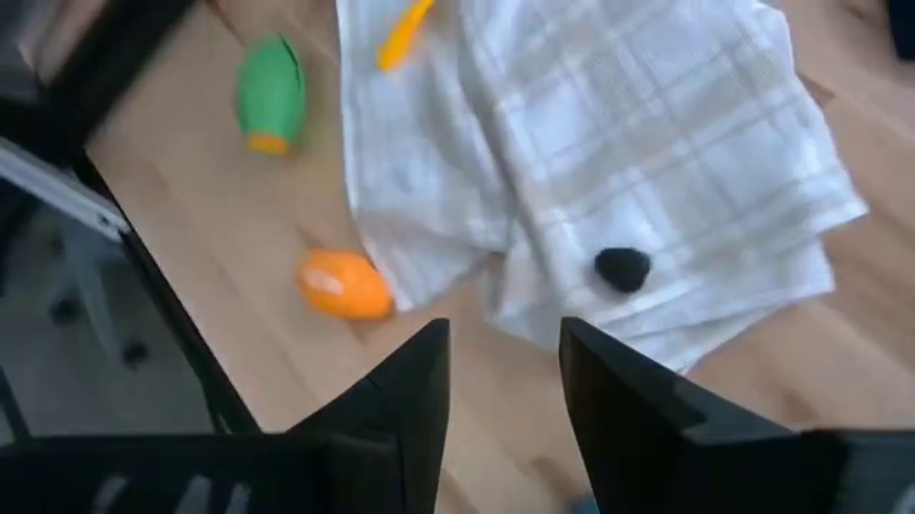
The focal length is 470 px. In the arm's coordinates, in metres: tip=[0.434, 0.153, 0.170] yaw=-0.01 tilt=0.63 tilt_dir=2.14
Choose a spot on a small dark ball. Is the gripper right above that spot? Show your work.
Small dark ball: pixel (621, 263)
Going straight down, the gripper lands at: (598, 332)
Error right in the picture ≈ 0.017 m
Error up in the picture ≈ 0.035 m
Picture right, in the arm's axes = (cos(yaw), sin(yaw)) = (cos(-0.01), sin(-0.01)) = (1.000, -0.010)
Picture up, in the arm's axes = (-sin(yaw), cos(yaw)) = (0.010, 1.000)
Move = error right · picture right + error up · picture up = 0.017 · (1.000, -0.010) + 0.035 · (0.010, 1.000) = (0.017, 0.035) m
New position = tip + move = (0.434, 0.153) + (0.017, 0.035) = (0.451, 0.188) m
Distance to move = √(0.017² + 0.035²) = 0.039 m
Lined up (within 0.02 m)? 0.039 ≥ 0.02, so no
